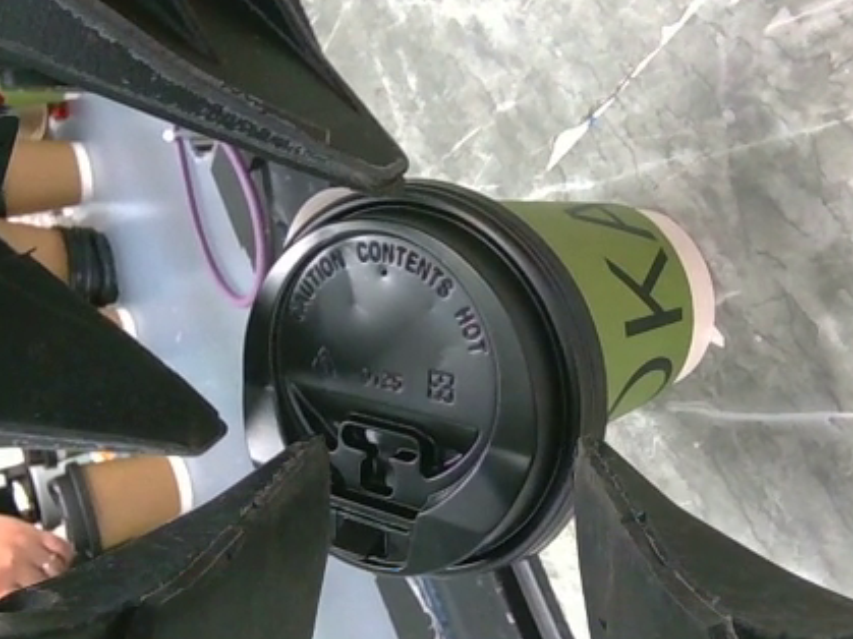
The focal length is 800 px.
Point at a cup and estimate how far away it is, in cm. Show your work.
Pixel: (448, 330)
Edge pixels: (448, 573), (496, 202)
Span in the image = √((496 - 448)² + (573 - 202)²) = 374 px
Physical span ≈ 7.8 cm
Distance = focal length × physical span / span in the image = 800 × 7.8 / 374 = 16.7 cm
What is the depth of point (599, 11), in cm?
26.0
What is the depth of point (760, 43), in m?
0.22
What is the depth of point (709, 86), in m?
0.23
